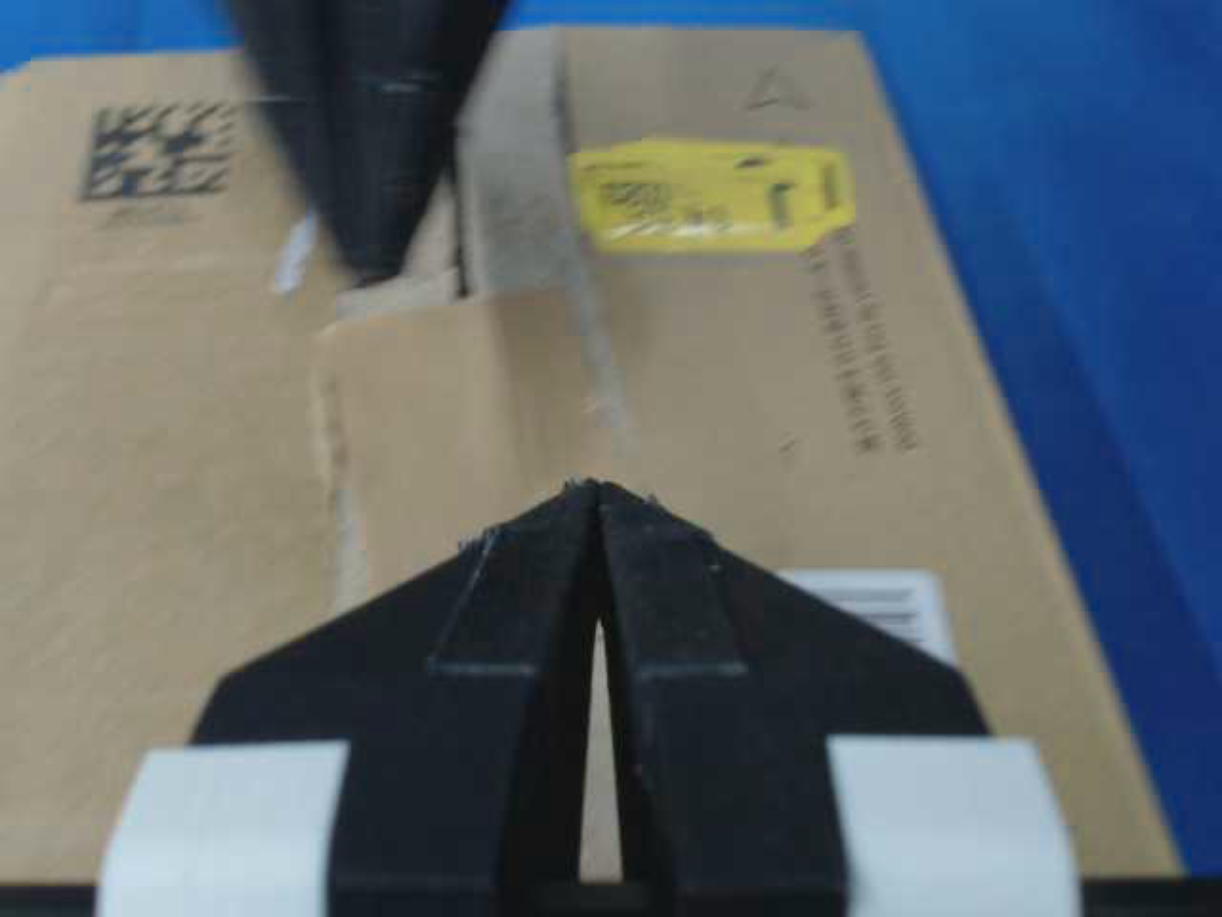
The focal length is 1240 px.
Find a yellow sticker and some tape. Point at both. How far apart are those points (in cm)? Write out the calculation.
Yellow sticker: at (707, 191), depth ≈ 27.2 cm
Tape: at (449, 423), depth ≈ 23.0 cm
Difference in the image plane ≈ 7.3 cm
Depth difference = 27.2 - 23.0 = 4.2 cm
Total distance = √(difference in the image plane² + depth difference²) = √(7.3² + 4.2²) = 8.4 cm
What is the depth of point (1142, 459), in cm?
37.7
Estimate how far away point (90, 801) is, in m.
0.187
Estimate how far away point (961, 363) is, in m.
0.250
